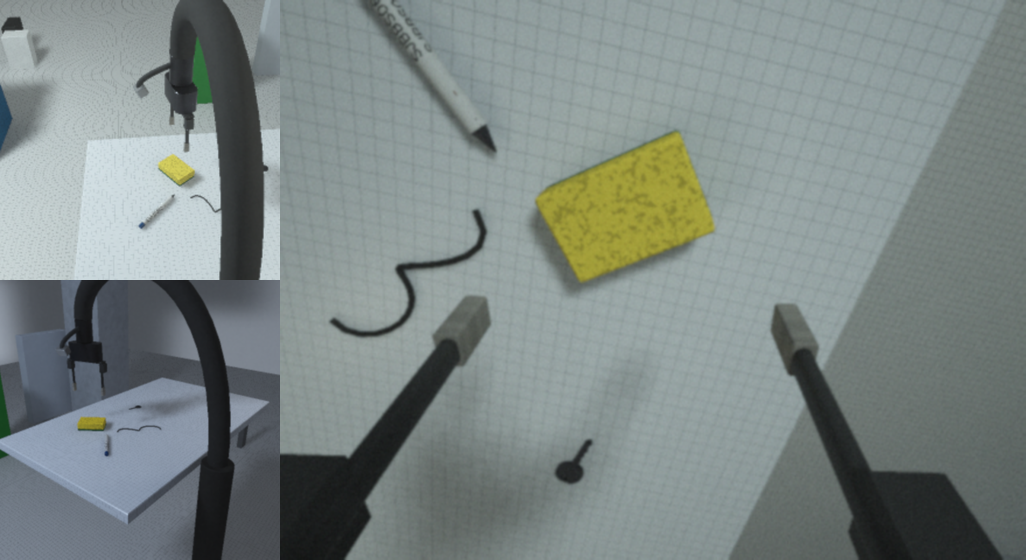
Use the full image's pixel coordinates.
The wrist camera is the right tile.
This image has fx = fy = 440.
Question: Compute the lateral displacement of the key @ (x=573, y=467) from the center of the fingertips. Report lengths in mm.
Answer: Something like 62 mm left.

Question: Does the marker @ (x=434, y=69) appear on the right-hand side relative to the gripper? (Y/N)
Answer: N

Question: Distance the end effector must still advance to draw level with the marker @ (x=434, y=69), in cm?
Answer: Roughly 11.4 cm ahead of the tips.

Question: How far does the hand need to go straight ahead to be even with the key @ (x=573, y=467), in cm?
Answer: 11.9 cm from the fingertips.

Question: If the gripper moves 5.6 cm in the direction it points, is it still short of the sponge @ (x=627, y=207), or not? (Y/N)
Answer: Y

